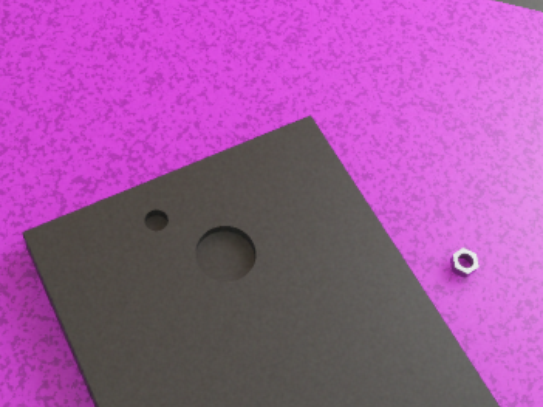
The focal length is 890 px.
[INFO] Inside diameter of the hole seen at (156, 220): 9 mm
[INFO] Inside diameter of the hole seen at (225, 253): 23 mm
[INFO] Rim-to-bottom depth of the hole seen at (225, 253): 5 mm
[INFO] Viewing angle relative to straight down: 28°
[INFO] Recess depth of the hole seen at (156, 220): 5 mm
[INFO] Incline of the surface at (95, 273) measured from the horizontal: 0°
